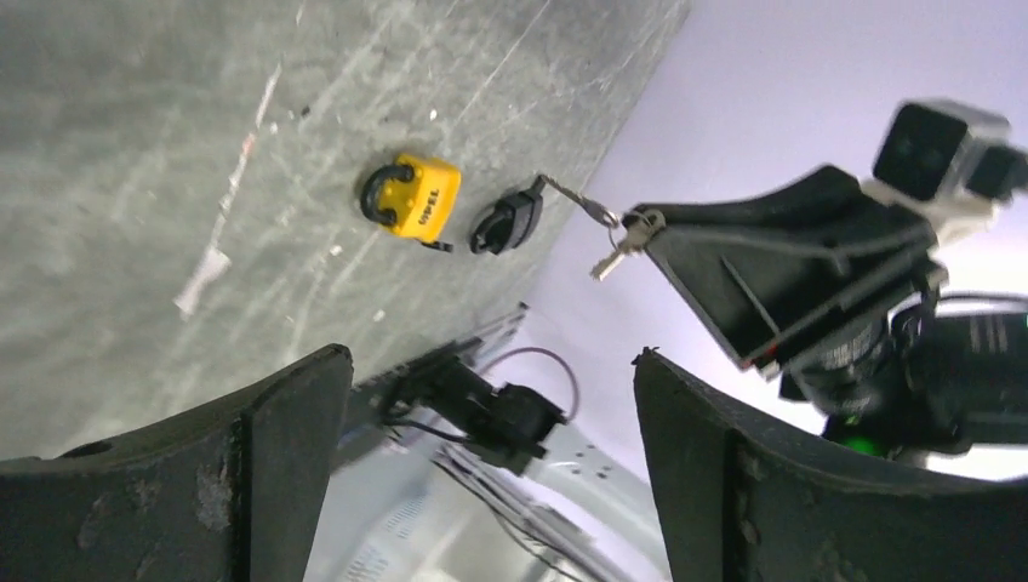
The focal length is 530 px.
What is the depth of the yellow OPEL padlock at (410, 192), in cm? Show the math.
Physical span: about 4.4 cm
Edges: (403, 236), (416, 158)
Apparent span = sqrt((416 - 403)^2 + (236 - 158)^2) = 79 px
Distance = focal length * physical span / apparent span = 530 * 4.4 / 79 = 29.5 cm
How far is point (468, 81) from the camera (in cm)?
31.4
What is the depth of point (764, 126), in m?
0.72
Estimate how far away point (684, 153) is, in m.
0.76
